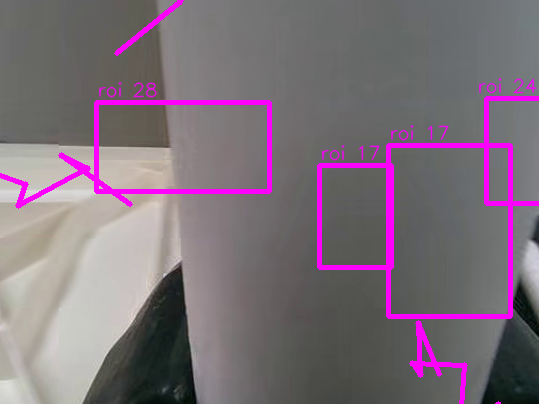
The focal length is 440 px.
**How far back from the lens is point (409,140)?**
about 0.048 metres

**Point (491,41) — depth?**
about 0.046 metres

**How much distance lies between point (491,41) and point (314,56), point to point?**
about 0.018 metres

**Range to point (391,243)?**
about 0.052 metres

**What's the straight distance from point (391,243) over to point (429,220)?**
about 0.005 metres

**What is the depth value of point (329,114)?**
about 0.047 metres

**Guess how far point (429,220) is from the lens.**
about 0.052 metres

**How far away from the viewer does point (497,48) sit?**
about 0.046 metres

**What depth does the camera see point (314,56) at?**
about 0.045 metres

